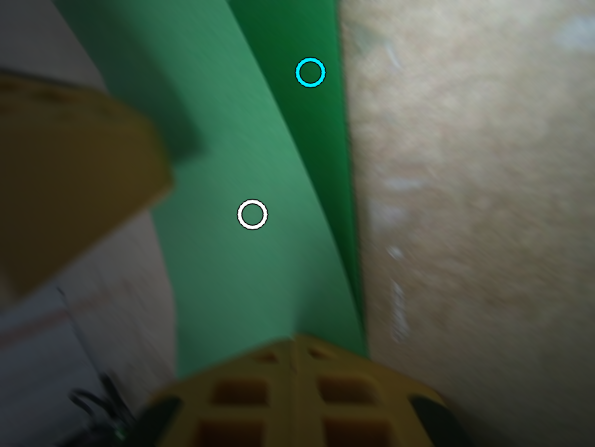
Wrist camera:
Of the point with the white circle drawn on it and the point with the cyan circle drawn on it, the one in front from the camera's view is the point with the cyan circle drawn on it.
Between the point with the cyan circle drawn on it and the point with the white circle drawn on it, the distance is 37 mm.
